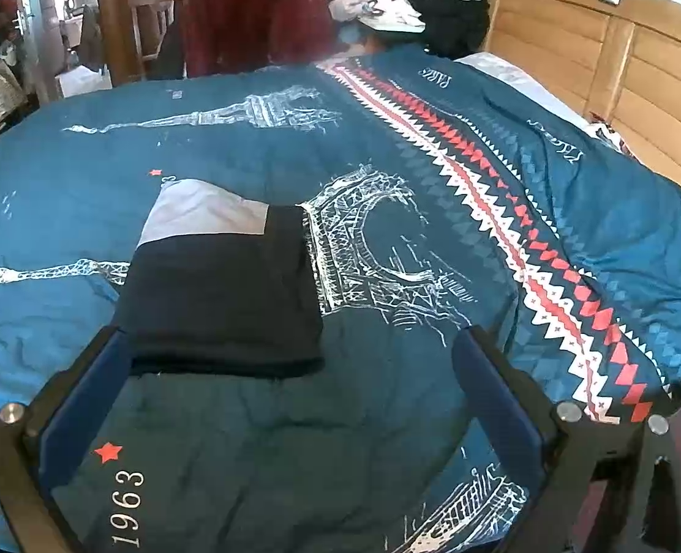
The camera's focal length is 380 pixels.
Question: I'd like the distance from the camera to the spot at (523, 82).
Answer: 1.011 m.

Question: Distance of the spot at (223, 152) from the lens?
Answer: 0.764 m.

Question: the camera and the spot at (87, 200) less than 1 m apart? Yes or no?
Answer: Yes.

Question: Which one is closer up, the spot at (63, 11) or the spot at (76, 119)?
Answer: The spot at (76, 119).

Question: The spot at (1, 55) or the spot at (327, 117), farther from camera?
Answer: The spot at (1, 55).

